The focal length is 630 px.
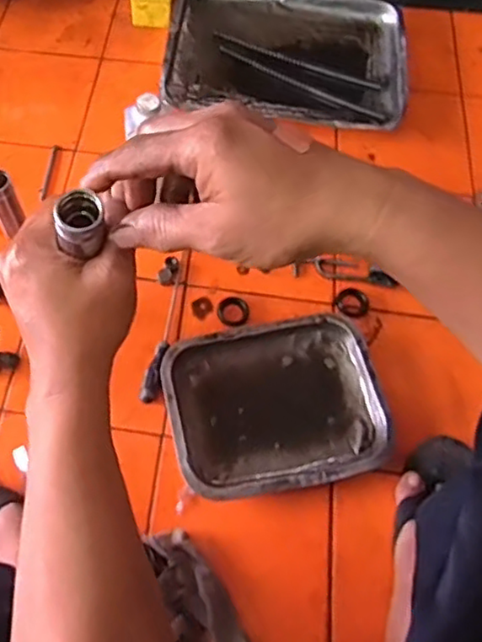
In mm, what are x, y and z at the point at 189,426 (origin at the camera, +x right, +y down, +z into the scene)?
(-64, 120, 778)

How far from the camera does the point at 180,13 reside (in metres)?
1.002

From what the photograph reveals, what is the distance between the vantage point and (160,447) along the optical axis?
0.781m

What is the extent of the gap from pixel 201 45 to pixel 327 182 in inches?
32.50

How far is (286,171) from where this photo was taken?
282 mm

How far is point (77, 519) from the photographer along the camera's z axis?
33.6 centimetres

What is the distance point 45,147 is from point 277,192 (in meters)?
0.749

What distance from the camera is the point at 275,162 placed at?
0.922 feet

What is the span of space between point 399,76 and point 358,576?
2.331 ft

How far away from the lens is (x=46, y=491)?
1.106ft

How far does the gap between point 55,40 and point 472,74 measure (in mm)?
712

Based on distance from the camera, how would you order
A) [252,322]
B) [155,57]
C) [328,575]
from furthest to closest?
[155,57] > [252,322] > [328,575]

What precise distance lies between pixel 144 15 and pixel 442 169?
1.817 feet

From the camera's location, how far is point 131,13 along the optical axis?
40.73 inches

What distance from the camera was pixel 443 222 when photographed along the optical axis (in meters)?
0.289

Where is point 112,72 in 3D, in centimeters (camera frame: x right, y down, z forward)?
(-21.5, -42.0, 99.3)

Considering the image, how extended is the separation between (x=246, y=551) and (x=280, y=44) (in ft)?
2.556

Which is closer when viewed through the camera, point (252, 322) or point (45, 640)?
point (45, 640)

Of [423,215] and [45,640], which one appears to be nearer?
[423,215]

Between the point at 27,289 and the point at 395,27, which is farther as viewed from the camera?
the point at 395,27

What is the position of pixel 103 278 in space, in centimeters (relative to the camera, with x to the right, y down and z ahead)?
(-7.3, -2.3, 33.1)

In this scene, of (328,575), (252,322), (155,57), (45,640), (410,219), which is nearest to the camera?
(410,219)

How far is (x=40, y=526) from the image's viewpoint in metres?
0.334
